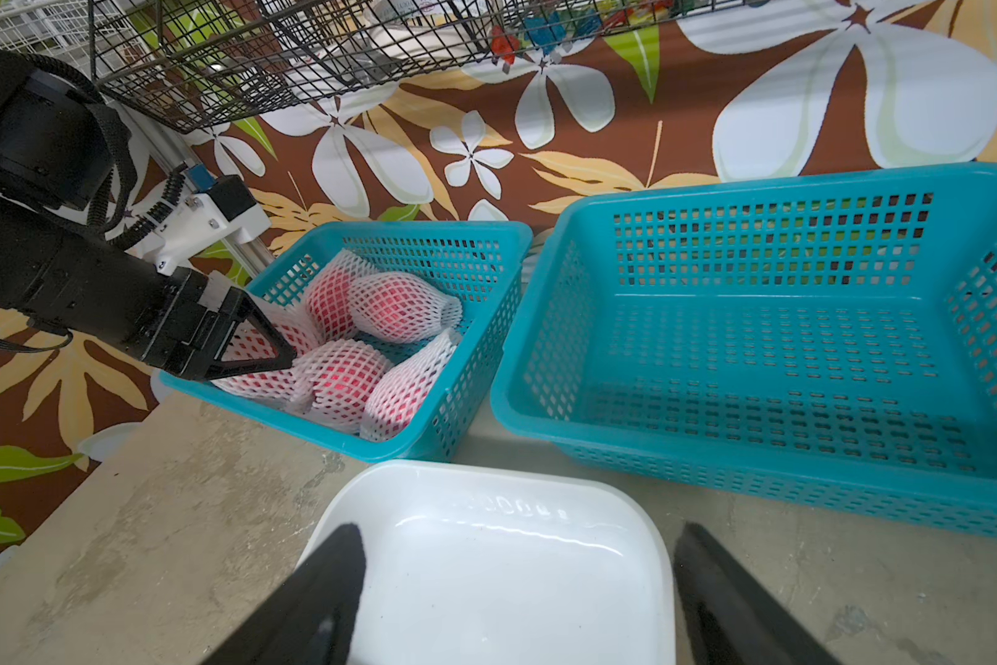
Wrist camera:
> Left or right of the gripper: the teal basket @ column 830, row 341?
right
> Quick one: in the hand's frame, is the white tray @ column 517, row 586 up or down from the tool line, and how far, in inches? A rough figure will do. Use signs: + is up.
-8
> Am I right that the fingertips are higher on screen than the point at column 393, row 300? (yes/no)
No
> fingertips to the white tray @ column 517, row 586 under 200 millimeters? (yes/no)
No
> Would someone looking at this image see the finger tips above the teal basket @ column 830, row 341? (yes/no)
No
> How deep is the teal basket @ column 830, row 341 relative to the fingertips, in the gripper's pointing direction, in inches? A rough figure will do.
10
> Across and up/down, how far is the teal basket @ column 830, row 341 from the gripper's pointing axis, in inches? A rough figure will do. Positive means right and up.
11, -4
